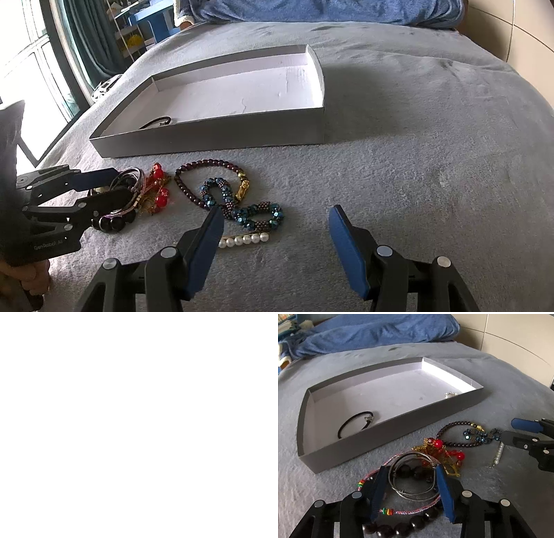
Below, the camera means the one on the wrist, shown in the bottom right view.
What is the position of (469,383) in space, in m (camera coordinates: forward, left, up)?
(0.238, -0.106, 0.085)

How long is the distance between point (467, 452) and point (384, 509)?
0.115 meters

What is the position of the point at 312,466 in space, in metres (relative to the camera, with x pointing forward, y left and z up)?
(0.105, 0.109, -0.040)

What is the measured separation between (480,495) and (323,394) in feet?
1.033

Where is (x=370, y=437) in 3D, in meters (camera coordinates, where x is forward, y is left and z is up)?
(0.132, 0.047, -0.012)

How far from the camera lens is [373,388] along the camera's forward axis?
0.252m

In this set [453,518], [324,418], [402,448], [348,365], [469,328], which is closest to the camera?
[453,518]

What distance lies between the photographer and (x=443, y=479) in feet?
0.303

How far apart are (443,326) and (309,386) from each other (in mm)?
935

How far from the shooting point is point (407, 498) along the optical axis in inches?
4.28

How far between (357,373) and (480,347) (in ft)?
5.175

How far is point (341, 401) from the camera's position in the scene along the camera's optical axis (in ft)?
0.719

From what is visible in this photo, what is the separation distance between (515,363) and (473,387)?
4.102 feet

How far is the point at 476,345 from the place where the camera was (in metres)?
1.287

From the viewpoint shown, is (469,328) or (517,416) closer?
(517,416)

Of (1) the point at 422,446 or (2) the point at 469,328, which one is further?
(2) the point at 469,328

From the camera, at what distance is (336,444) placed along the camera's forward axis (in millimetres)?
109

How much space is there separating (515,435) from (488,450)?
4.3 centimetres

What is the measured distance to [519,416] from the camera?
0.225 m

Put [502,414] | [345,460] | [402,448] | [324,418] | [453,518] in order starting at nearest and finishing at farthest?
[453,518] < [345,460] < [402,448] < [324,418] < [502,414]

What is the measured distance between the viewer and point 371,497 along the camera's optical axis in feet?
0.219

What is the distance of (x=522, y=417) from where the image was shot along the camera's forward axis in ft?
0.739

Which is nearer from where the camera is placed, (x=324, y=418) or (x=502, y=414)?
(x=324, y=418)
